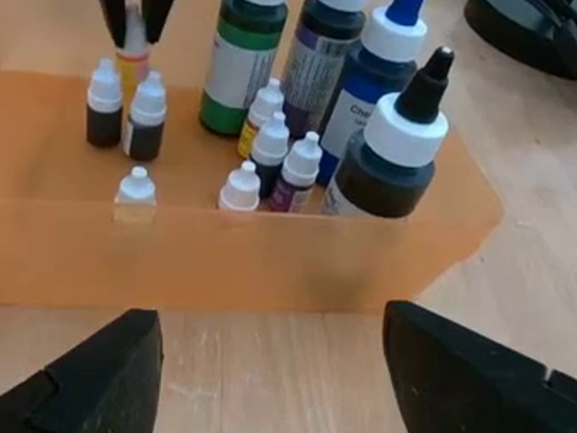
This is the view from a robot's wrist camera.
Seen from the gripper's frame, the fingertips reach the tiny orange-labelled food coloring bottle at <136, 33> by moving fifty-four millimetres left, fifty millimetres up and two hundred millimetres forward.
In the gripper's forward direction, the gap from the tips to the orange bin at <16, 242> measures eighty millimetres.
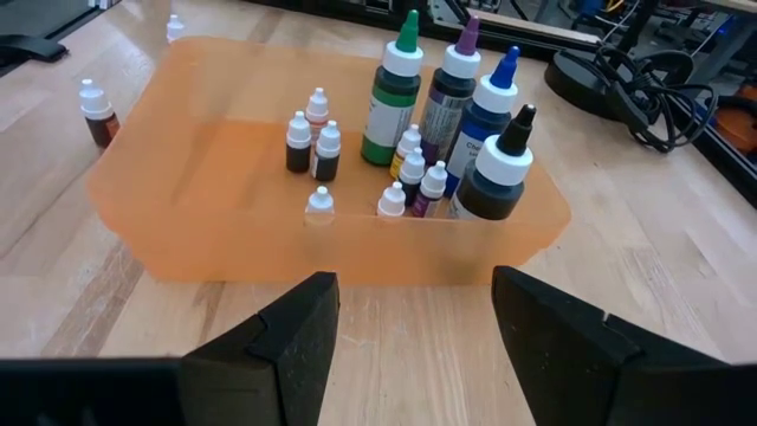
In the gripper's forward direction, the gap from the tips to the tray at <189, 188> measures one hundred sixty-two millimetres.
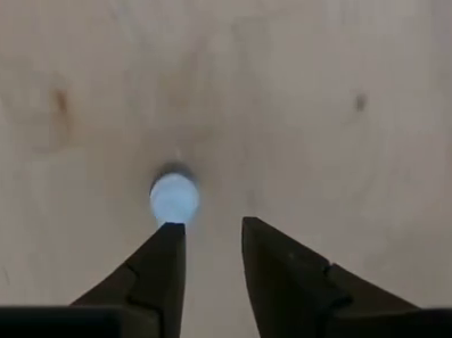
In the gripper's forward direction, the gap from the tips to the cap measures thirty-four millimetres.
